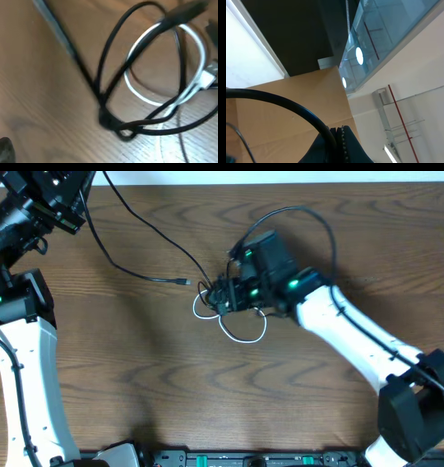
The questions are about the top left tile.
**hey which is further back, the silver plug near <213, 67> or the surface at <47, 59>**
The surface at <47, 59>.

**How far away from the viewer does the knot near <108, 118> sit?**
267 millimeters.

**Find the depth of the surface at <159, 50>.**
231 millimeters.

**In this photo, does the surface at <69, 147> lie less than 130 millimeters from the point the shot was taken from?**
Nope.

